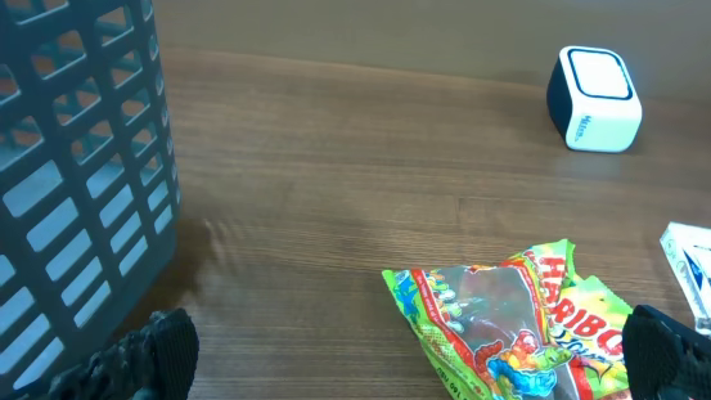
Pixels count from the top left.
Input: Measured only along the gripper's pointing direction, how far away from the fingertips is the Haribo bag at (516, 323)? In centimeters, please.
Output: approx. 13.0 cm
Input: Quick one: lateral offset from the jaws to the Haribo bag? In centimeters, please.
Output: right by 6.7 cm
